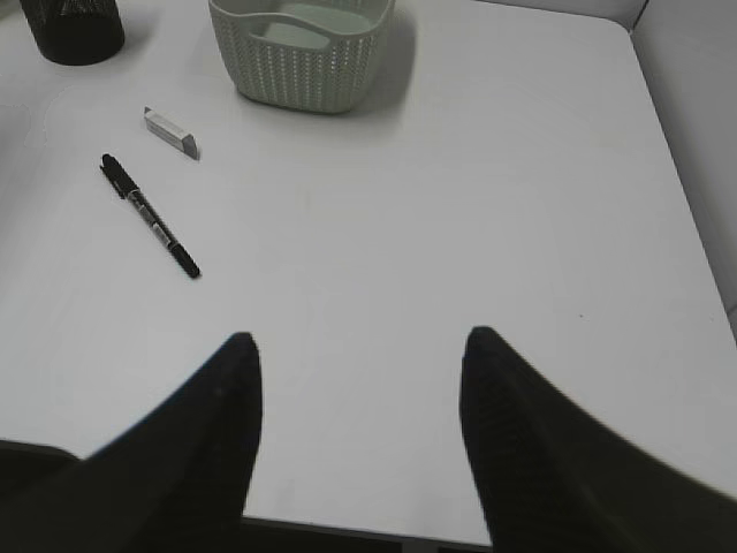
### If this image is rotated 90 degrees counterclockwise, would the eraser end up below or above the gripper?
below

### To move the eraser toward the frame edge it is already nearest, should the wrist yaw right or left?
right

